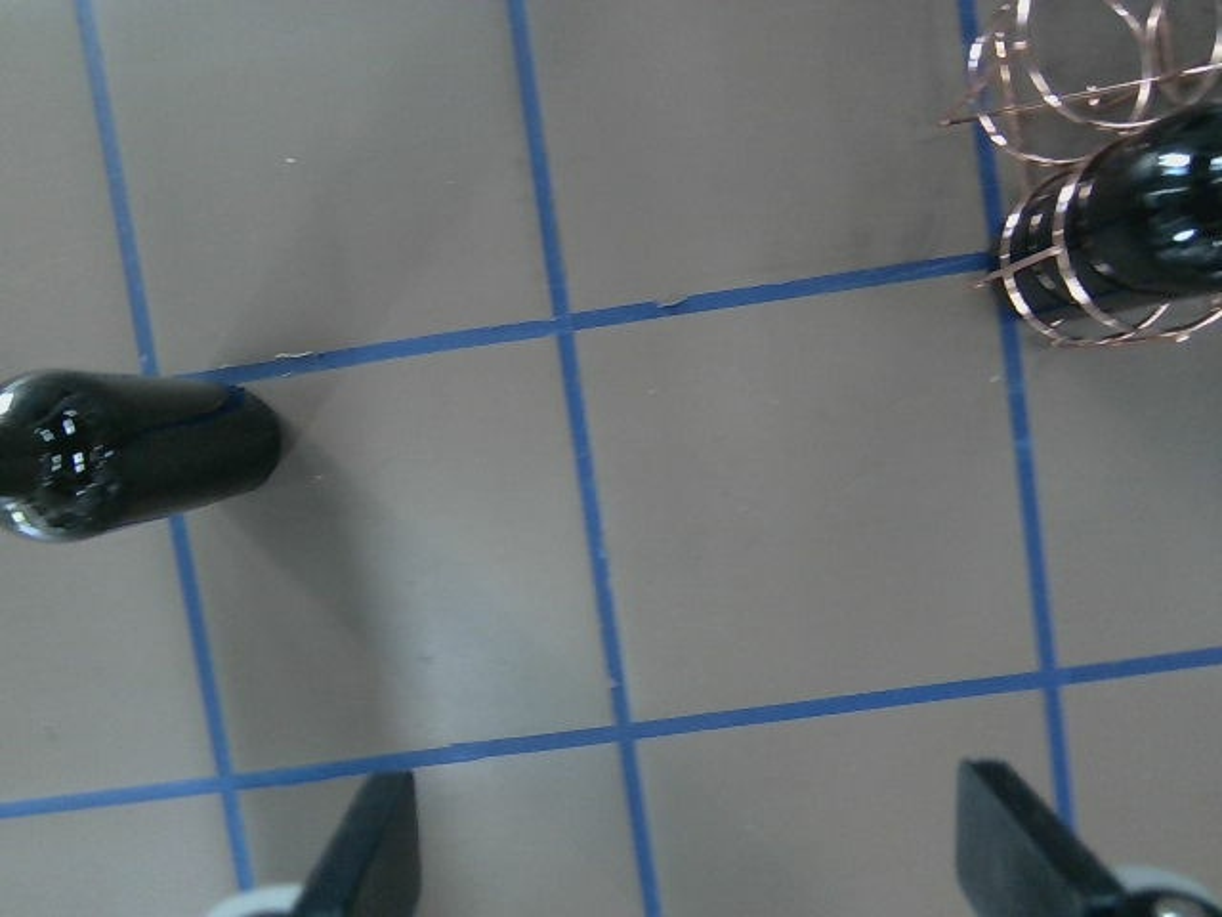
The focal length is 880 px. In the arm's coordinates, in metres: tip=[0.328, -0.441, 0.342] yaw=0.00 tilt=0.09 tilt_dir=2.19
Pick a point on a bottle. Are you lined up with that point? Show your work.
Bottle: pixel (104, 453)
Spot straight below the gripper: (669, 546)
Gap right in the image ≈ -0.227 m
Gap up in the image ≈ 0.059 m
Image right, in the arm's axes = (cos(yaw), sin(yaw)) = (cos(0.00), sin(0.00)) = (1.000, 0.000)
Image up, in the arm's axes = (-sin(yaw), cos(yaw)) = (0.000, 1.000)
Move = gap right × image right + gap up × image up = -0.227 × (1.000, 0.000) + 0.059 × (0.000, 1.000) = (-0.227, 0.059) m
New position = tip + move = (0.328, -0.441) + (-0.227, 0.059) = (0.101, -0.382) m
Distance to move = √((-0.227)² + 0.059²) = 0.235 m
Lined up (within 0.02 m)? 0.235 ≥ 0.02, so no
